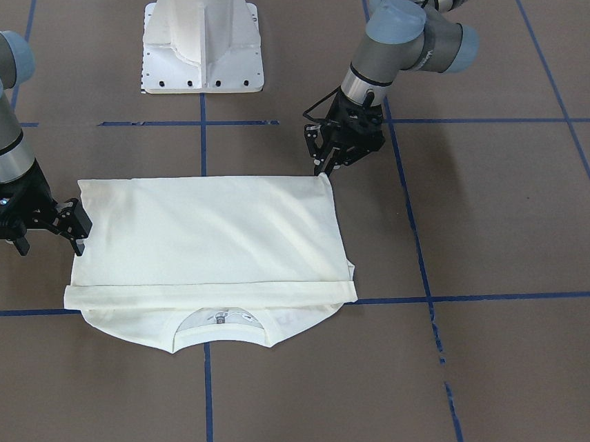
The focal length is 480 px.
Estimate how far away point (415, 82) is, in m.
1.073
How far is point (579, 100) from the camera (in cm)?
107.1
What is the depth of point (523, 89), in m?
1.076
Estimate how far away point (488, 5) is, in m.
1.192
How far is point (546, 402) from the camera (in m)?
0.790
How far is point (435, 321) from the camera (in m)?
0.843
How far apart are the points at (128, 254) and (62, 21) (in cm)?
63.1
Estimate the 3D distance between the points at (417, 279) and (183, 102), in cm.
59.7
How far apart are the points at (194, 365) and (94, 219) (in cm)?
32.0
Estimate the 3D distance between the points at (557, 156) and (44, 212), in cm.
102.1
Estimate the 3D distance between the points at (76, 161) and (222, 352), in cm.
48.1
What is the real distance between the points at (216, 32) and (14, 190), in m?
0.579
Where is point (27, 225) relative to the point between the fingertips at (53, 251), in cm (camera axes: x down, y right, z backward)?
-3.9, -1.4, 6.1
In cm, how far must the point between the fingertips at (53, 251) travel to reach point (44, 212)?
10.1
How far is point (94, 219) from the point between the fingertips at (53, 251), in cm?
12.8
